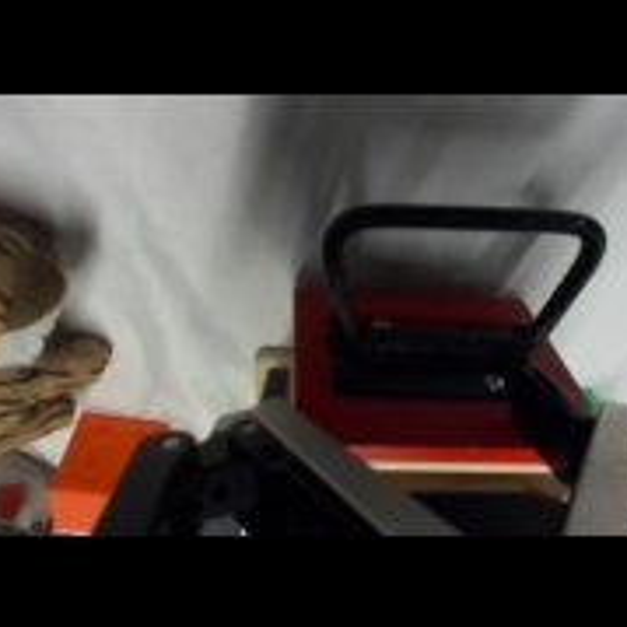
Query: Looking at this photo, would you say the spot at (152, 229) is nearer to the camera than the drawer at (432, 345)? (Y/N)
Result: N
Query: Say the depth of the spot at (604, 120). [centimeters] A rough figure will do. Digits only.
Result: 16
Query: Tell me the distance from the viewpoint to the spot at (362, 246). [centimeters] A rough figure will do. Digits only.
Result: 20
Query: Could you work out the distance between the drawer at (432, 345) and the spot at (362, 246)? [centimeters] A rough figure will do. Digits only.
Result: 6
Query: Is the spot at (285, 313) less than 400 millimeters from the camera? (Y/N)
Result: Y
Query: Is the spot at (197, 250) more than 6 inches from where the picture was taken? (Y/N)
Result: Y
